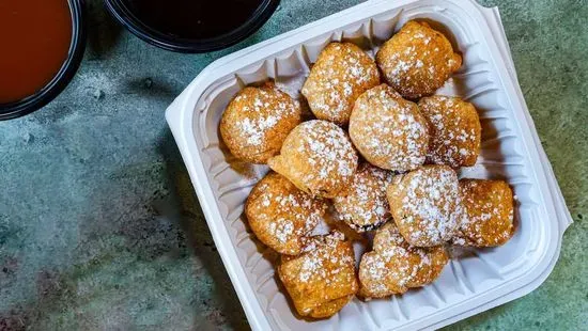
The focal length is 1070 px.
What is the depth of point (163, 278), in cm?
64.1
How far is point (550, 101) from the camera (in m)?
0.658
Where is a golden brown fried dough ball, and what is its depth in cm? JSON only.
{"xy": [398, 265], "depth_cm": 59.6}
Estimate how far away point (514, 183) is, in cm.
61.3
